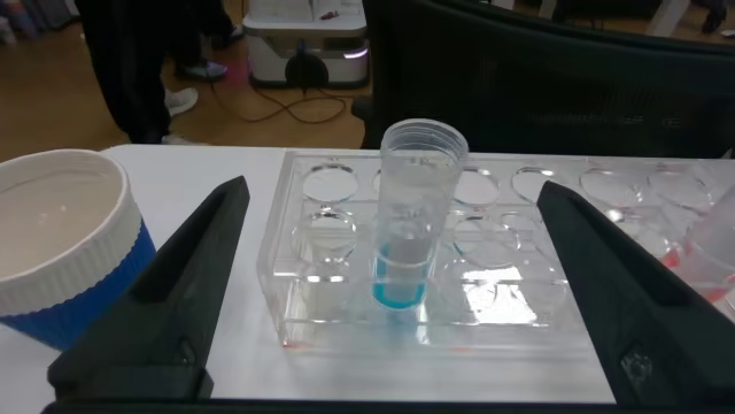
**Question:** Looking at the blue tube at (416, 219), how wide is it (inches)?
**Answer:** 1.1 inches

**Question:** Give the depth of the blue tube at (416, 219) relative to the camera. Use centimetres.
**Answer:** 13.9 centimetres

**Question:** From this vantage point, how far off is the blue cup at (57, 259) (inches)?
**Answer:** 5.1 inches

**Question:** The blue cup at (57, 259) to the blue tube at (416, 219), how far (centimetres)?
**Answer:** 12.8 centimetres

